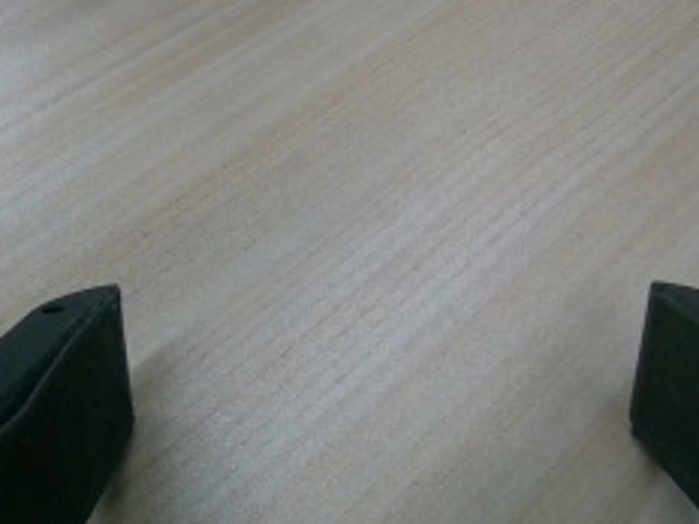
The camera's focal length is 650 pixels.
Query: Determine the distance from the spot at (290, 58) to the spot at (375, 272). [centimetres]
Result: Approximately 5.5 centimetres.
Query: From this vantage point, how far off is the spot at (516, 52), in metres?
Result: 0.145 metres or so.
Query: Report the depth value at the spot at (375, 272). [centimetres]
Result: Close to 11.6 centimetres.
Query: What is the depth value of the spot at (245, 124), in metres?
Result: Somewhere near 0.132 metres.
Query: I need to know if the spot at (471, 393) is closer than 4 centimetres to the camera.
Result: No.
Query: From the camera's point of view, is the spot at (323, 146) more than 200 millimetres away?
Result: No.
